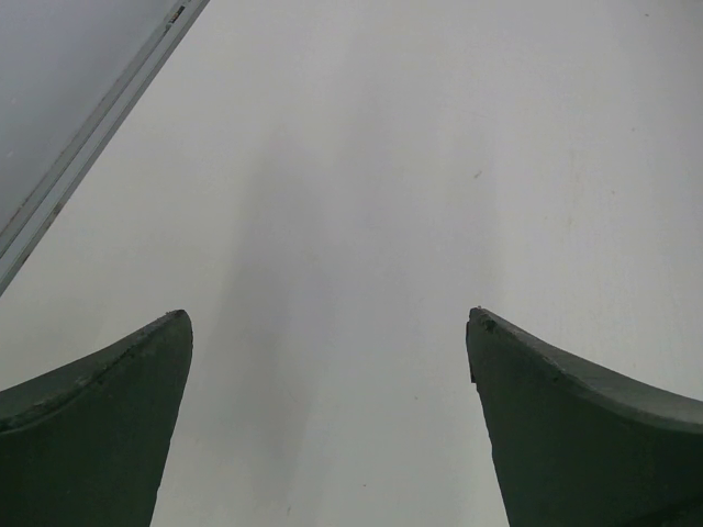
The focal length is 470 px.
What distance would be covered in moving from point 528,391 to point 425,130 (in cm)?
25.0

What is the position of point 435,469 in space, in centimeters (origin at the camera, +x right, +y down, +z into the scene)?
(3.7, 9.2, 21.0)

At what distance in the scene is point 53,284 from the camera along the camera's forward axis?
0.825 feet

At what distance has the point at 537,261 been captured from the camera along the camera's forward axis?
0.271 meters

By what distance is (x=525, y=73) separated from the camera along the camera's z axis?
0.362 metres

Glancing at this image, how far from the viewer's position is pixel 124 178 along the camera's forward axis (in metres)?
0.294

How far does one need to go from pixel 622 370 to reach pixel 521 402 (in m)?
0.160

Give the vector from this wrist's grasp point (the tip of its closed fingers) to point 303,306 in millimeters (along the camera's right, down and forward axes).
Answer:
(-18, 5, 101)

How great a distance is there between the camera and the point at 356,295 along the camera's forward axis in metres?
0.255

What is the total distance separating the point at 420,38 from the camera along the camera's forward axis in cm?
38.2

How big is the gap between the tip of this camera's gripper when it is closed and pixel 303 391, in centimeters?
9.0

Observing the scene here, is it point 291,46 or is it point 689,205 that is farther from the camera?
point 291,46

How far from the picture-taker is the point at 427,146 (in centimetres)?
31.7

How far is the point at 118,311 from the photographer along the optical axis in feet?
0.802

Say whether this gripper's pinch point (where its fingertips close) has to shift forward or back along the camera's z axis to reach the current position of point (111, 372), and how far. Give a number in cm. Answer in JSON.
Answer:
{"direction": "back", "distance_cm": 5.8}

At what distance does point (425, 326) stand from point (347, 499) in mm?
91

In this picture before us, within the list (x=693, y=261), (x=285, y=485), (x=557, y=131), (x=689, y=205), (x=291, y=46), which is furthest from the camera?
(x=291, y=46)

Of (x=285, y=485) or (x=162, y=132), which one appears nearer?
(x=285, y=485)

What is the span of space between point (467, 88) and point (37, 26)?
309mm

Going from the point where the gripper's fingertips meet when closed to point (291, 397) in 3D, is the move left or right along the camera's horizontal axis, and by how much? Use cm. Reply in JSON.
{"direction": "left", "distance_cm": 2.1}

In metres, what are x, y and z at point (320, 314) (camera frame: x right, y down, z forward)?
(-0.017, 0.027, 0.248)

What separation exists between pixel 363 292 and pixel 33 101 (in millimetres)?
282

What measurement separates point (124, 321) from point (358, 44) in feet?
0.901

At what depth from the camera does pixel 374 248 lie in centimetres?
27.1

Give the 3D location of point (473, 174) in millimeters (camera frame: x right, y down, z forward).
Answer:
(78, -57, 305)

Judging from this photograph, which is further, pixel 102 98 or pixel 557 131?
pixel 102 98

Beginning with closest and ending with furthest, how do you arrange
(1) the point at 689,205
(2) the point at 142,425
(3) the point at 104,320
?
1. (2) the point at 142,425
2. (3) the point at 104,320
3. (1) the point at 689,205
